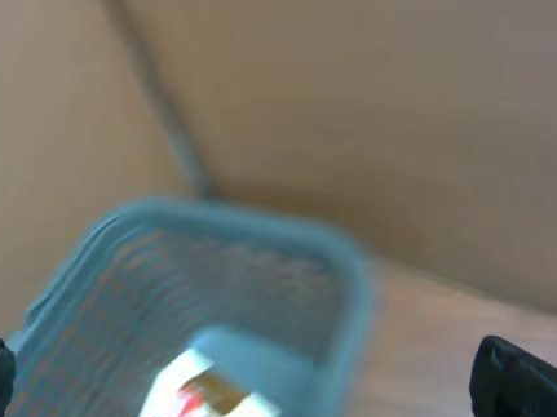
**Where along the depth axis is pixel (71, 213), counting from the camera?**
The camera is 53.2 cm from pixel (71, 213).

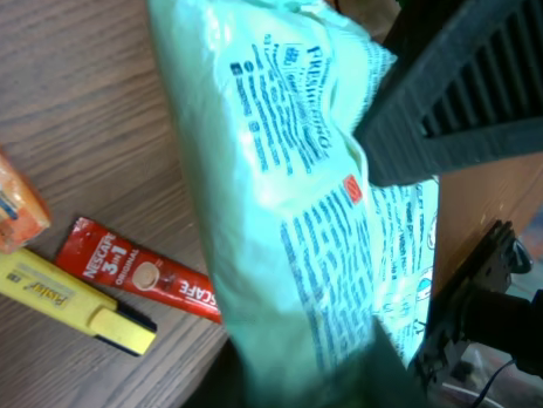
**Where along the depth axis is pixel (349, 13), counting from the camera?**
The camera is 34.0 cm from pixel (349, 13).

